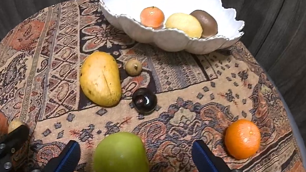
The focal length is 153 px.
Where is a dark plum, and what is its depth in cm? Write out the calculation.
Position in the image: (144, 101)
Endpoints: (135, 91), (153, 110)
Apparent size = sqrt((153 - 135)^2 + (110 - 91)^2) = 26 px
Real size ≈ 2.9 cm
Depth = focal length * real size / apparent size = 153 * 2.9 / 26 = 17.1 cm
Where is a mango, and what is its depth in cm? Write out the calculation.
Position in the image: (100, 78)
Endpoints: (79, 82), (120, 76)
Apparent size = sqrt((120 - 79)^2 + (82 - 76)^2) = 41 px
Real size ≈ 4.8 cm
Depth = focal length * real size / apparent size = 153 * 4.8 / 41 = 17.9 cm
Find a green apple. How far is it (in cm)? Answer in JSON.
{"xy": [121, 159], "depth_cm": 10.5}
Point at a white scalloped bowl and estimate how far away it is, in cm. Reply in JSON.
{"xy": [183, 45], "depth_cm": 18.2}
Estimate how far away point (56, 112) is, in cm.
17.0
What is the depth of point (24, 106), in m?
0.17
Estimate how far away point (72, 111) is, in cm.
17.1
